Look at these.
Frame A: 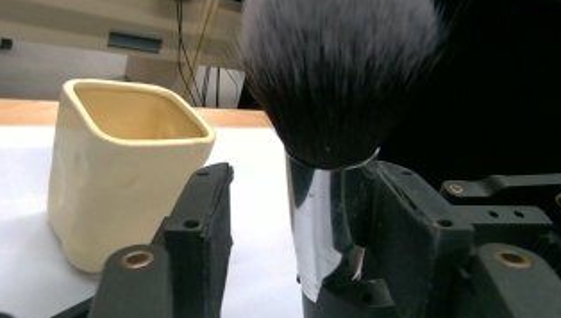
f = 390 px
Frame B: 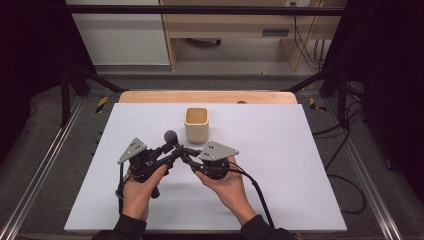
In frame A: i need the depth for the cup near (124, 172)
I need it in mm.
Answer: That's 215 millimeters.
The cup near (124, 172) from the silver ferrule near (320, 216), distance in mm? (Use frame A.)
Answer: Roughly 157 millimeters in a straight line.
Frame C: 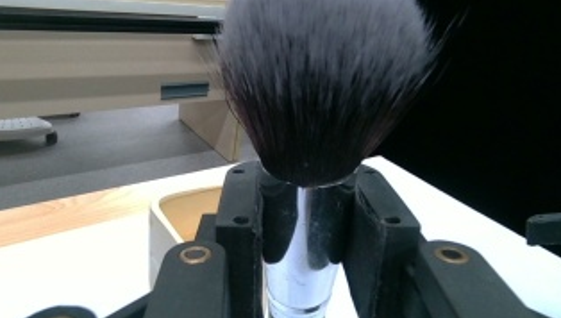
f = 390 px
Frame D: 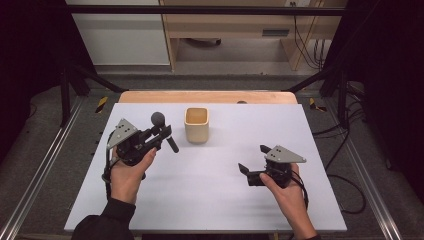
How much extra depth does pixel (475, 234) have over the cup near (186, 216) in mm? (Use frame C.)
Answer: Just about 208 millimeters.
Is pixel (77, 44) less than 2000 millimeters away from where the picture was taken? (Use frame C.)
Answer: Yes.
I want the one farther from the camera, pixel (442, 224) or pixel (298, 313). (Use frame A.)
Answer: It would be pixel (298, 313).
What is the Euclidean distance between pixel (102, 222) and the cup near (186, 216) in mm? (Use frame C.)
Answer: Just about 185 millimeters.
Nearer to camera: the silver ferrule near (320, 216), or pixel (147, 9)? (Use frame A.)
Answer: The silver ferrule near (320, 216) is nearer.
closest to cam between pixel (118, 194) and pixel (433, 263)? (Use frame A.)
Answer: It looks like pixel (433, 263) is nearer.
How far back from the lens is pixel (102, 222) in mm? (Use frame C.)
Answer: Maybe 443 millimeters.
